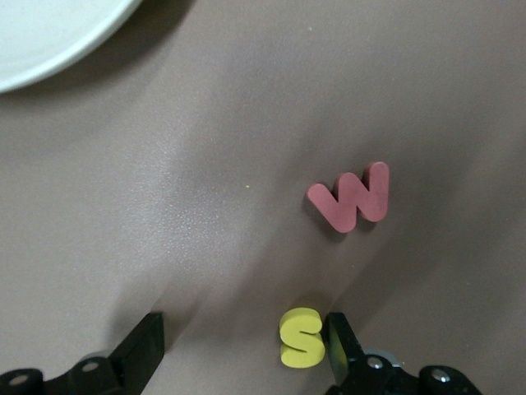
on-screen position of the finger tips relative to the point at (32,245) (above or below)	below
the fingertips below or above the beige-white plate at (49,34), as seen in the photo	below
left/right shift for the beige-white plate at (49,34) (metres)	0.072 to the left
